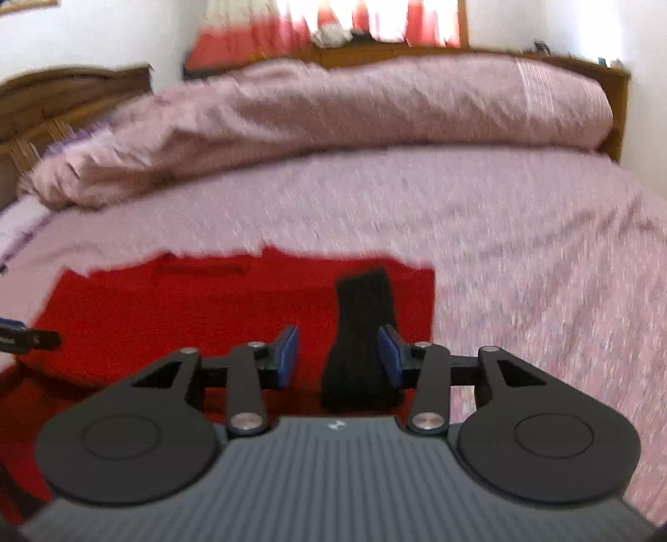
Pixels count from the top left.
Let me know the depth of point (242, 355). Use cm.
8.8 centimeters
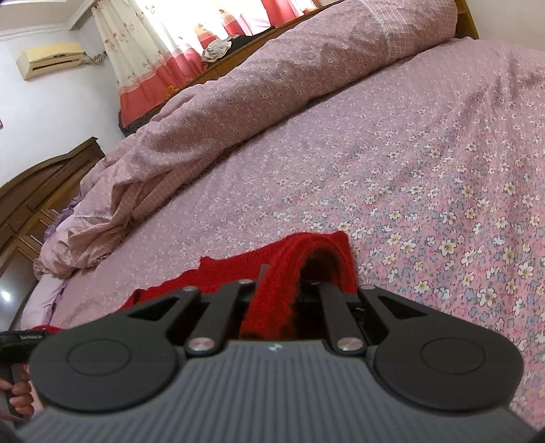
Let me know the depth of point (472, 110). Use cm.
20.5 centimeters
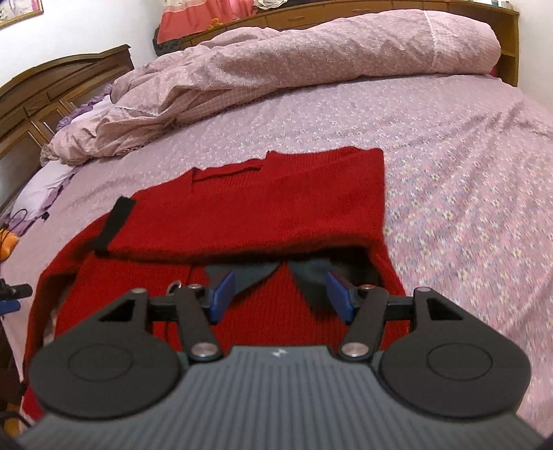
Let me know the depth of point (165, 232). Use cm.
29.9 centimeters
